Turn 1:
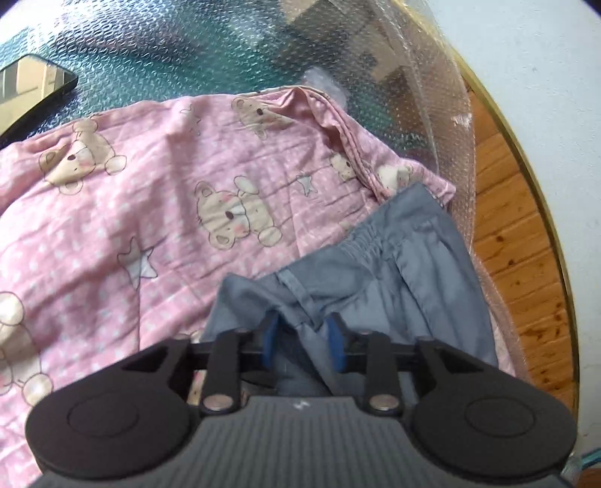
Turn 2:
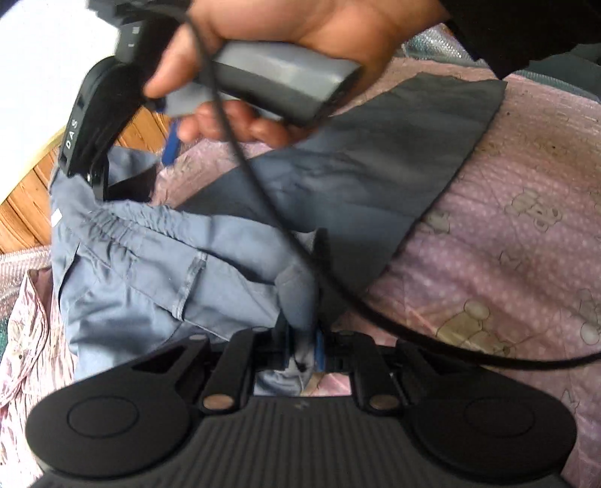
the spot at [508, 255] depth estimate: 16.7 centimeters
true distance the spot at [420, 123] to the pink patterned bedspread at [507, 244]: 23.8 centimeters
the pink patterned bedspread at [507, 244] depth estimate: 17.4 centimeters
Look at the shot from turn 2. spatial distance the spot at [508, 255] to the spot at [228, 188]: 33.6 centimeters
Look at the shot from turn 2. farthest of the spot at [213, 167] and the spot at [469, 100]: The spot at [213, 167]
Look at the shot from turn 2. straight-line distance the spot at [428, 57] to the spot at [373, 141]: 69.7 centimeters
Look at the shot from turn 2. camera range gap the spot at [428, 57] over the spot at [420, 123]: 35.5 centimeters
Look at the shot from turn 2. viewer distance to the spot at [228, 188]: 36.7 centimeters
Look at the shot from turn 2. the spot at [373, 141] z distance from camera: 33.4 centimeters
